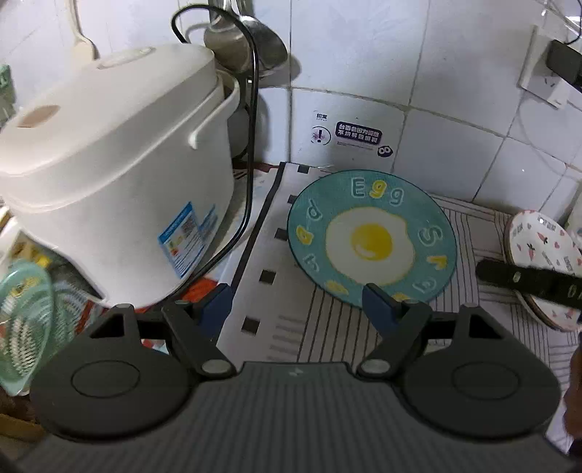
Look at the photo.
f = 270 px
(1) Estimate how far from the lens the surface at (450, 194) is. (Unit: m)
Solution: 0.363 meters.
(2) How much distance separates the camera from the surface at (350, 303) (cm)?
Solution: 23.4 centimeters.
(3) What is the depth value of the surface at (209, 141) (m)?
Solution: 0.210 meters.
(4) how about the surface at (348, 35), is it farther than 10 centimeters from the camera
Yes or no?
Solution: Yes.
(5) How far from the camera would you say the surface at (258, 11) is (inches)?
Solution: 9.2 inches.
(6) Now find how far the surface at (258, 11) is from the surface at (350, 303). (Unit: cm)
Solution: 33.1 centimeters.
